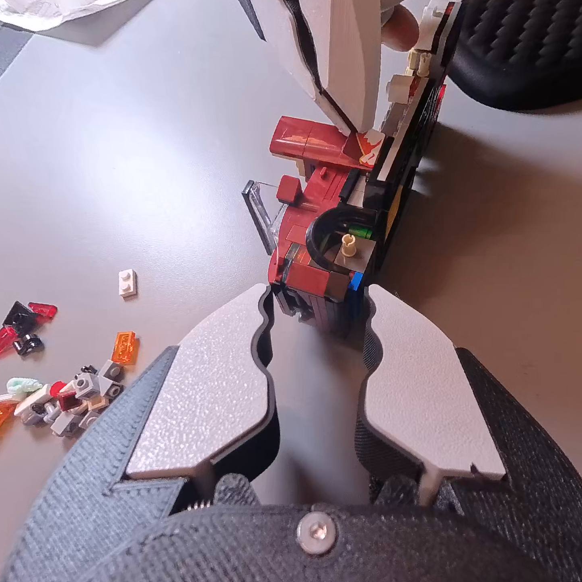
Length of the straight line joining the spot at pixel [276, 256] and the lego model located at [305, 270]?
About 0.018 meters.
closest to cam between the spot at pixel [580, 101] and the spot at pixel [444, 403]?
The spot at pixel [444, 403].
what depth is the lego model located at [305, 270] at
About 0.123 meters.
What's the depth of the spot at pixel [356, 15] in this frame?
About 0.105 meters.
